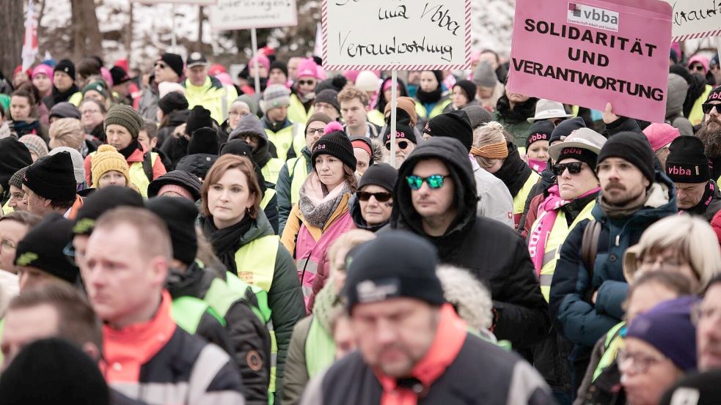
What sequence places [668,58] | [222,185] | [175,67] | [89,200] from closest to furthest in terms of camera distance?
[89,200], [222,185], [668,58], [175,67]

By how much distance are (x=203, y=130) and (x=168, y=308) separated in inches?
451

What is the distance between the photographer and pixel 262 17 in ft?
92.3

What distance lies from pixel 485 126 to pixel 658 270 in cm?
818

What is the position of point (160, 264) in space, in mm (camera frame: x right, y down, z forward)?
(-721, 223, 7473)

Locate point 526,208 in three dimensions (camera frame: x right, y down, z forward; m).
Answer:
(1.25, 0.04, 15.63)

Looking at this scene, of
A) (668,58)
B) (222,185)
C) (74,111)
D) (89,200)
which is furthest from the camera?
(74,111)

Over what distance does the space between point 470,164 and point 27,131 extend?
1607 centimetres

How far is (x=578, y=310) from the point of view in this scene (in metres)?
10.3

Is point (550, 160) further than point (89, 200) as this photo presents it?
Yes

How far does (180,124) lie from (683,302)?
55.9 ft

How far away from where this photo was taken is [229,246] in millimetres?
11849

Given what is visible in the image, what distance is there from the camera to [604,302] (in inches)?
393

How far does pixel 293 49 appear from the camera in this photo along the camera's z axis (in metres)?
60.9

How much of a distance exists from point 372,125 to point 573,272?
11.0 m

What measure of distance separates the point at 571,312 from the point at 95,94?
1746 centimetres

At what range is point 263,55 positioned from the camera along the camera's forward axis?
39.5 meters

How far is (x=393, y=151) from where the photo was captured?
49.7 ft

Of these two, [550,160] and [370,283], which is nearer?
[370,283]

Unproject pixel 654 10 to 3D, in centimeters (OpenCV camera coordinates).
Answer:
(204, -133, 1435)

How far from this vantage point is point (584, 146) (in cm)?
1286

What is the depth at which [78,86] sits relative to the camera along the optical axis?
108 feet

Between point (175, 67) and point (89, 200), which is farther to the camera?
point (175, 67)
